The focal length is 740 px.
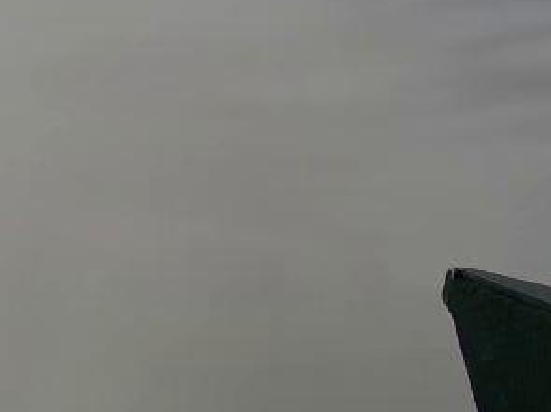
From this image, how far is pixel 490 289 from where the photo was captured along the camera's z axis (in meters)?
0.097

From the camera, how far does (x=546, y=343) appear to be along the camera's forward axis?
0.084m

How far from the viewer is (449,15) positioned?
0.280 meters

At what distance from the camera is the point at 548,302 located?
0.283 feet
